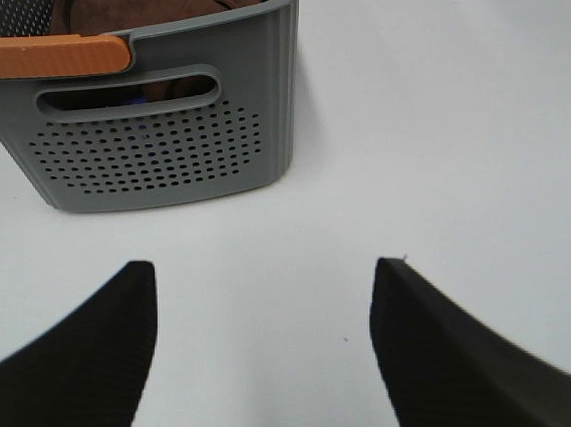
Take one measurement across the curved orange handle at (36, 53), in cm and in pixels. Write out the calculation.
True size: about 2.4 cm
Edges: (36, 36), (37, 77)
Size in pixels = sqrt((37 - 36)^2 + (77 - 36)^2) = 41 px
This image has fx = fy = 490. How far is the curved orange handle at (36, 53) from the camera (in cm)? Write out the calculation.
Depth = focal length * true size / size in pixels = 490 * 2.4 / 41 = 28.7 cm
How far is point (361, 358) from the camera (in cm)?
34.9
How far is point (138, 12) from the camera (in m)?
0.421
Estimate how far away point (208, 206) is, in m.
0.439
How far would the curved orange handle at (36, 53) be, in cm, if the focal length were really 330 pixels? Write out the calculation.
Depth = focal length * true size / size in pixels = 330 * 2.4 / 41 = 19.3 cm
